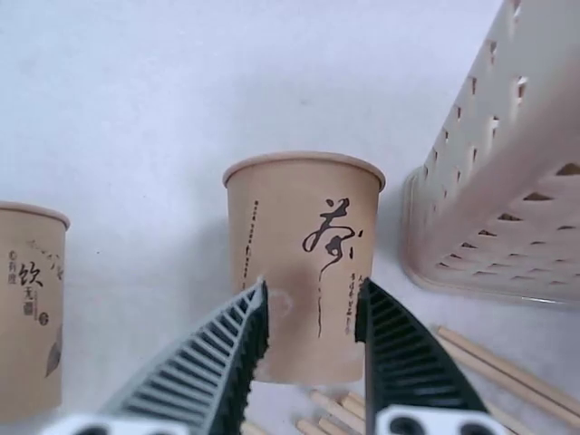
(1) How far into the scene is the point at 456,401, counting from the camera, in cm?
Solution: 7.9 cm
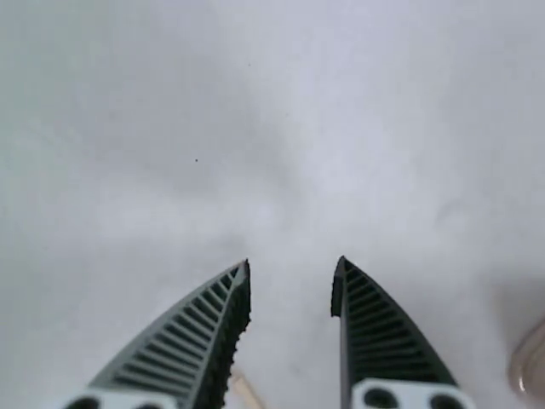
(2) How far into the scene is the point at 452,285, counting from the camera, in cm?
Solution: 16.8 cm
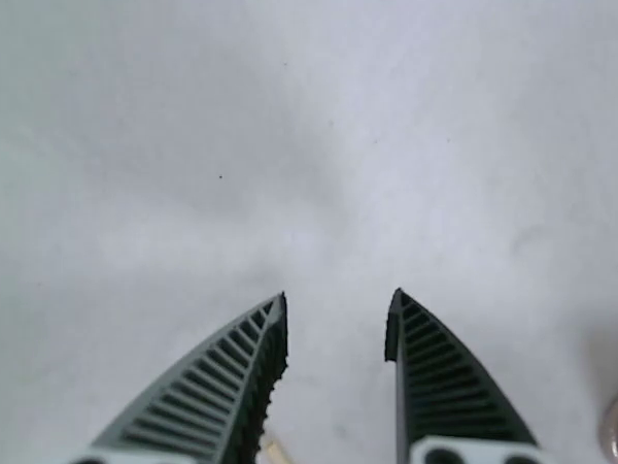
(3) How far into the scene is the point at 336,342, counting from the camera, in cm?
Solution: 16.3 cm
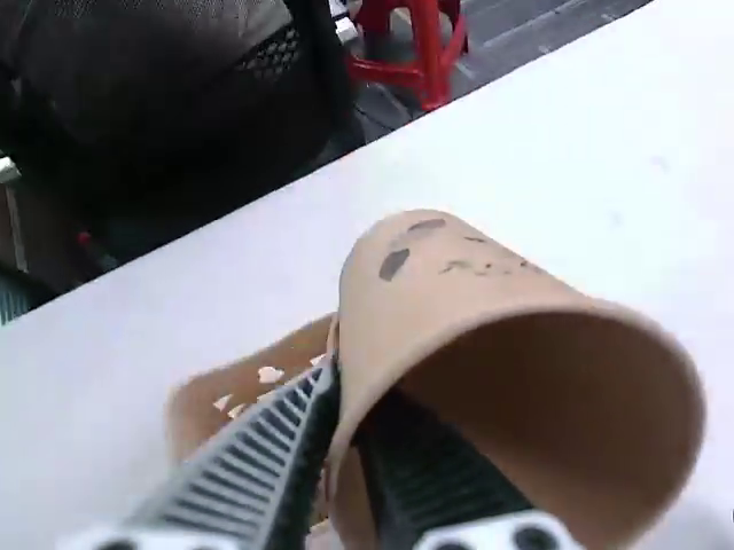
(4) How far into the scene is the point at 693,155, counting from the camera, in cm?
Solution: 42.2 cm
